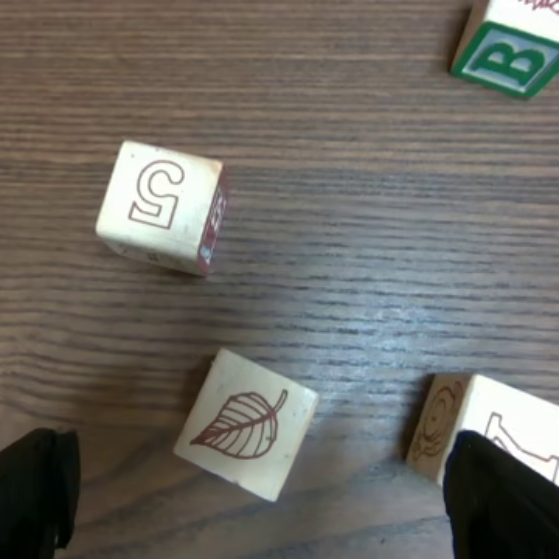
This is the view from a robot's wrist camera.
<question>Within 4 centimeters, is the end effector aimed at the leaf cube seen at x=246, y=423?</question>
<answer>Yes</answer>
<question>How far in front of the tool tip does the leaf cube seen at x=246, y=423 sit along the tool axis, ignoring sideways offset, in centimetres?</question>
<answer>3.1</answer>
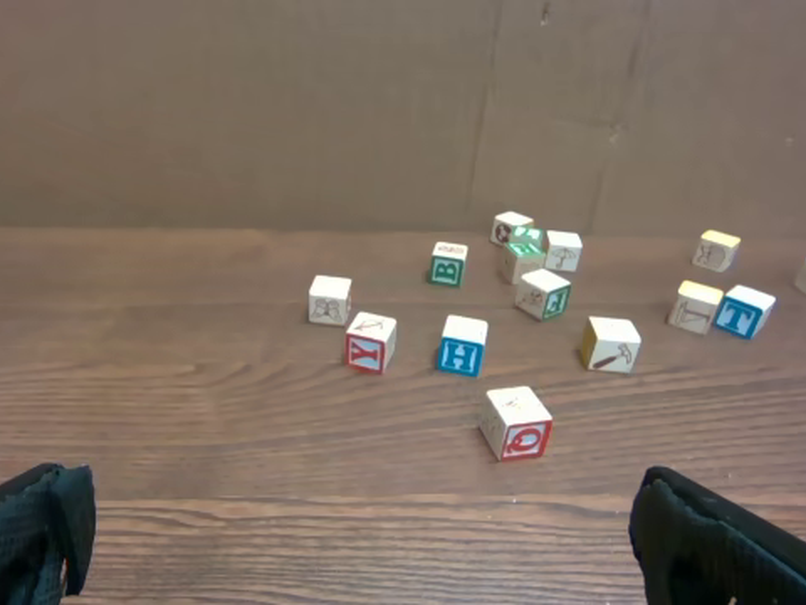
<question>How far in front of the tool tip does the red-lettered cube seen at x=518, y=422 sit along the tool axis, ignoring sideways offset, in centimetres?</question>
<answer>18.0</answer>
